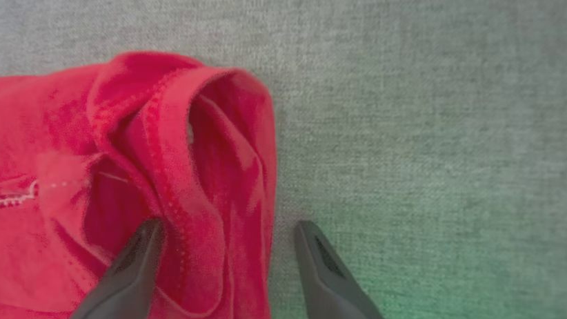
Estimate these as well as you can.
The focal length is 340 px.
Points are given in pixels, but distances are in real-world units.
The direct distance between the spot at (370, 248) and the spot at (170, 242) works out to six centimetres.
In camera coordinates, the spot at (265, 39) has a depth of eleven centimetres.
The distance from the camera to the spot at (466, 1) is eleven centimetres.
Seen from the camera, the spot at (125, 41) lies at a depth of twelve centimetres.
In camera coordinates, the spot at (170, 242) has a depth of ten centimetres.
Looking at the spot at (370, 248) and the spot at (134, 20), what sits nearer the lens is the spot at (370, 248).
